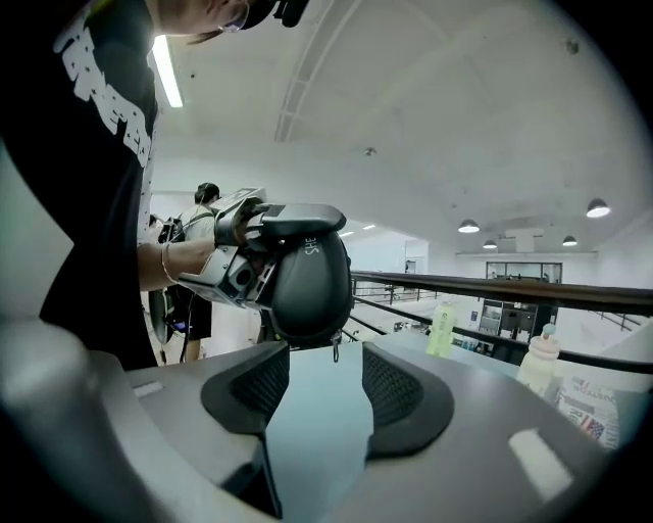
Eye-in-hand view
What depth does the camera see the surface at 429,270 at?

Approx. 508 cm

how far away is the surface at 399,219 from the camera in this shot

Approx. 389 cm

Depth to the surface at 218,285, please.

Approx. 13 cm

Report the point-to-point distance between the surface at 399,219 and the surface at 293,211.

Approx. 444 cm

